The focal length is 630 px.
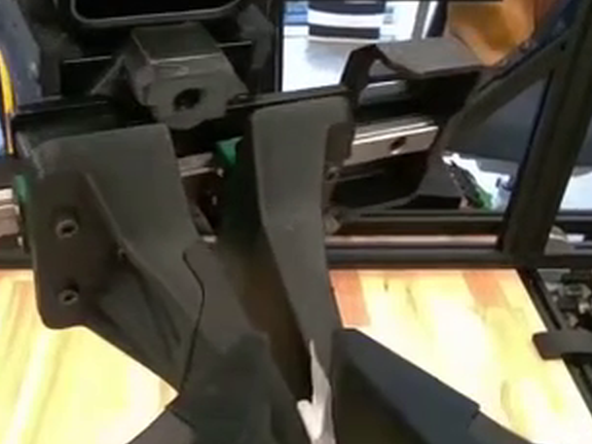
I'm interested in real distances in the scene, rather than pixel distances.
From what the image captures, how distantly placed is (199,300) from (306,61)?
2786 mm

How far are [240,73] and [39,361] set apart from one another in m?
0.435

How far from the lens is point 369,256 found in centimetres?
63.3

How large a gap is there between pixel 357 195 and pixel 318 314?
0.086 metres

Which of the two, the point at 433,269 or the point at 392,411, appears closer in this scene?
the point at 392,411

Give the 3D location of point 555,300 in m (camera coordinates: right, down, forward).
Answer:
(0.240, 0.075, 0.614)

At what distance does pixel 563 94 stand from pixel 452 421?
526 millimetres

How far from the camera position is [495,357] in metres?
0.548

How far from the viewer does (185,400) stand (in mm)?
75

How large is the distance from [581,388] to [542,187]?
0.583 ft

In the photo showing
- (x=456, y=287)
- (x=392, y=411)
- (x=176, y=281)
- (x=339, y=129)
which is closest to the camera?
(x=392, y=411)

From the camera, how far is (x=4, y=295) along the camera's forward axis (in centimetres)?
57.8

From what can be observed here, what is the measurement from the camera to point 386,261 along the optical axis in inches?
25.01

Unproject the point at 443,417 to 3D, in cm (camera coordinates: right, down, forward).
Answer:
(1.6, 2.2, 7.3)

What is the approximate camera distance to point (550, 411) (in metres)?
0.504

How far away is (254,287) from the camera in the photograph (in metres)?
0.148

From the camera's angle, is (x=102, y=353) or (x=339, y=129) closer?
(x=339, y=129)

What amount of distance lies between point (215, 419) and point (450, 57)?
0.141 metres

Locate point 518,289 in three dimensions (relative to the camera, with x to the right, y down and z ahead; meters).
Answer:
(0.210, 0.065, 0.623)

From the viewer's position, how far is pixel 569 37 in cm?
51.6

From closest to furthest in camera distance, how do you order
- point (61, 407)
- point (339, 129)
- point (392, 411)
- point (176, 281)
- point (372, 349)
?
point (392, 411) → point (372, 349) → point (176, 281) → point (339, 129) → point (61, 407)

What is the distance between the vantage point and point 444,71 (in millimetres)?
177
